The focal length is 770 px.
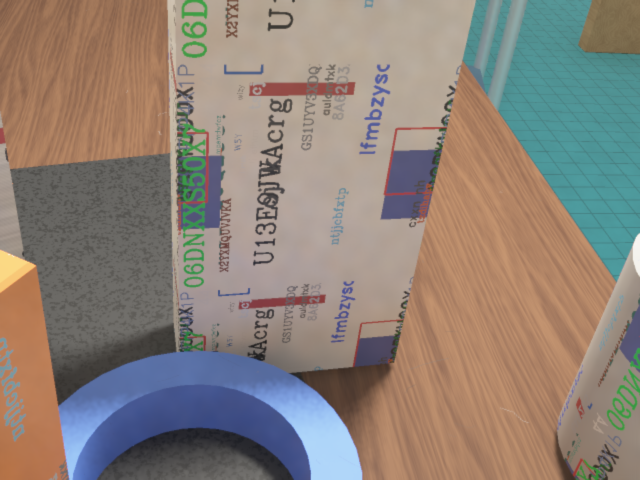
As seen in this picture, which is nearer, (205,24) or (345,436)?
(205,24)

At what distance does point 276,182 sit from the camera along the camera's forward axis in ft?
0.85

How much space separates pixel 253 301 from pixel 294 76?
3.64 inches

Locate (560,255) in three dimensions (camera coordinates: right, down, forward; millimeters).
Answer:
(129, 8, 409)

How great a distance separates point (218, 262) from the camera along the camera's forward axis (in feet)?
0.90

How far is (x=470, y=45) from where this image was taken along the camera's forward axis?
2243mm

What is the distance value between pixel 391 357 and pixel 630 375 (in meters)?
0.10

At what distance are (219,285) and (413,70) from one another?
0.341ft

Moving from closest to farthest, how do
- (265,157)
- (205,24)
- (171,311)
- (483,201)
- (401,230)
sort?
(205,24), (265,157), (401,230), (171,311), (483,201)

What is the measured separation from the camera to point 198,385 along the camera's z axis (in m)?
0.28

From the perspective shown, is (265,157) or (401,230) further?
(401,230)

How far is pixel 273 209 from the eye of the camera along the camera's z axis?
0.870 ft

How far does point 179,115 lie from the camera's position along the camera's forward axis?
23.6 cm

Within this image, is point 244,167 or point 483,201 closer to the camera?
point 244,167

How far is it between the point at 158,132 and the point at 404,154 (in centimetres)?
24.6

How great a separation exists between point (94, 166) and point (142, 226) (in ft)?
0.21

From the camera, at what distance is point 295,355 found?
1.024ft

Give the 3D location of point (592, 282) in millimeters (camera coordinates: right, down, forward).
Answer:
(140, 22, 393)

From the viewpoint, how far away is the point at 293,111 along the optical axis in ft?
0.80

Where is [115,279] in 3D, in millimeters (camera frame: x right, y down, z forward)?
(-95, 18, 355)

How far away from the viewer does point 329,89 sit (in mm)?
242

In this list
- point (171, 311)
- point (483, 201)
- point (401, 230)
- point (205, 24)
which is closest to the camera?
point (205, 24)

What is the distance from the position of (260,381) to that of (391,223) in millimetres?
75
